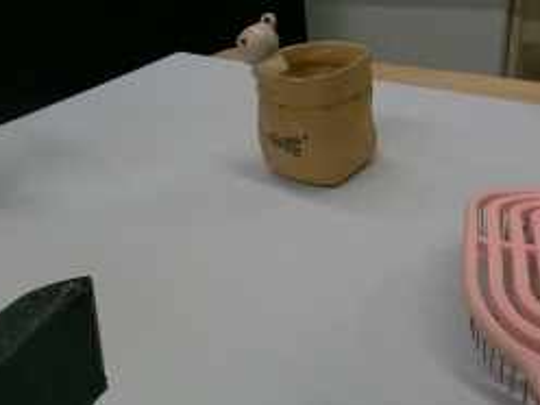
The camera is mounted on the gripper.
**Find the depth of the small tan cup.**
30.2 centimeters

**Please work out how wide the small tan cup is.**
7.4 centimeters

